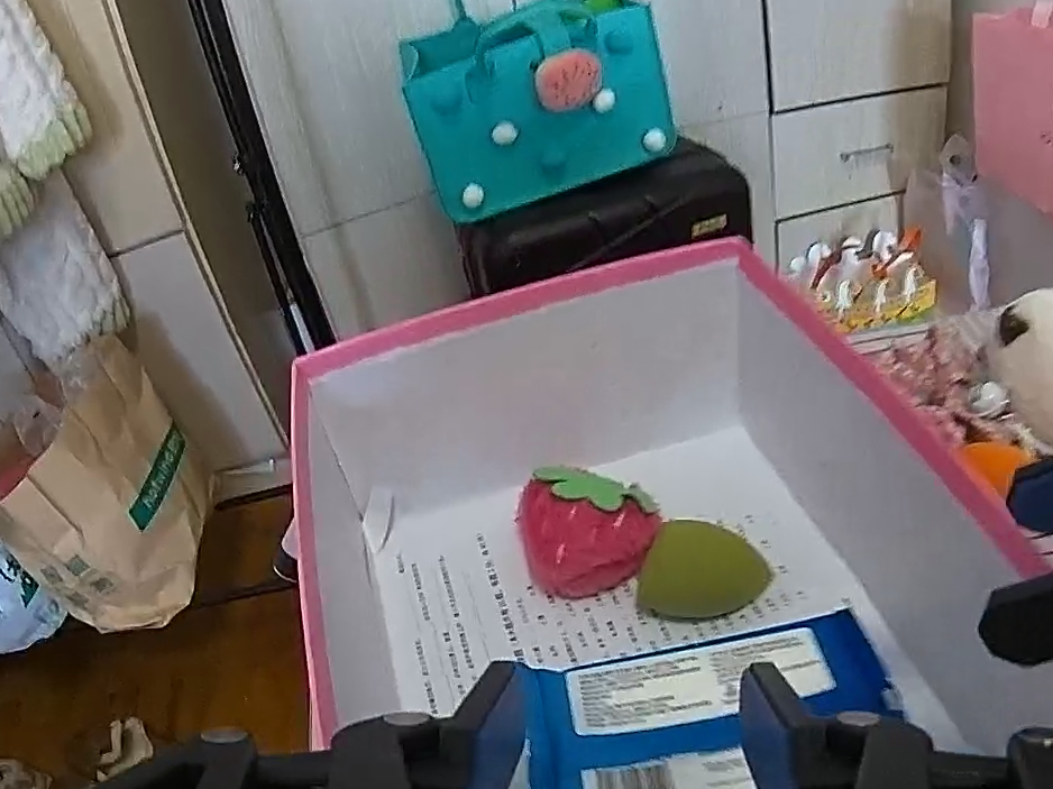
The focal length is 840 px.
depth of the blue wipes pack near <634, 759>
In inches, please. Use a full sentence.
The distance between the lens and the blue wipes pack near <634, 759> is 10.4 in.
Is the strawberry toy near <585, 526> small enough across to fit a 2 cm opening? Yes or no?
no
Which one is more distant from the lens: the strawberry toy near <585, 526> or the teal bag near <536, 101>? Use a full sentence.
Between the strawberry toy near <585, 526> and the teal bag near <536, 101>, the object deeper in the scene is the teal bag.
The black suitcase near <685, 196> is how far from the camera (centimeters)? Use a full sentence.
The black suitcase near <685, 196> is at a depth of 95.4 cm.
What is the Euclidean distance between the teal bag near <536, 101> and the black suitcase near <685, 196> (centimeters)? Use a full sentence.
The distance of the teal bag near <536, 101> from the black suitcase near <685, 196> is about 21.4 cm.
